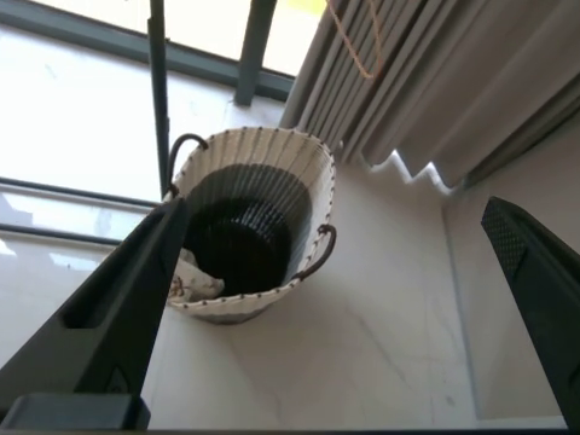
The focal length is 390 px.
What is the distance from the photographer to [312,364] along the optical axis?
110.4cm

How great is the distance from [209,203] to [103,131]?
451 mm

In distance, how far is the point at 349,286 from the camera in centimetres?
121.0

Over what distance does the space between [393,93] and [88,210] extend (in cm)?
87.8

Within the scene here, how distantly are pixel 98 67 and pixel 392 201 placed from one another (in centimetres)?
104.9

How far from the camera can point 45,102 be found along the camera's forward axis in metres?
1.140

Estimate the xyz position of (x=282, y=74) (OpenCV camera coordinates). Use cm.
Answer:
(-2.7, -50.3, 136.9)

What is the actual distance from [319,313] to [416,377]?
359 mm

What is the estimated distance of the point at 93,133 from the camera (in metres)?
1.141

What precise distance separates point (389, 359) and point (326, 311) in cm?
24.2

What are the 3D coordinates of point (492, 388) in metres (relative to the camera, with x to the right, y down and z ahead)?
(0.606, 0.513, 1.140)

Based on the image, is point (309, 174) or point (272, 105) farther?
point (272, 105)

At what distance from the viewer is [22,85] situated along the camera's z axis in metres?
1.141

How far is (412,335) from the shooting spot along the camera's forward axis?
1211 millimetres

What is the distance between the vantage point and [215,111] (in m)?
1.302

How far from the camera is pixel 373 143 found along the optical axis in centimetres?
130.2

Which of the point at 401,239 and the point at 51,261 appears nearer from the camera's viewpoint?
the point at 51,261

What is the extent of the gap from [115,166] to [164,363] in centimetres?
56.1

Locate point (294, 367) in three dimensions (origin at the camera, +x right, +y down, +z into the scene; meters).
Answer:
(0.012, 0.420, 1.088)

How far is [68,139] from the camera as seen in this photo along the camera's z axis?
1116 millimetres
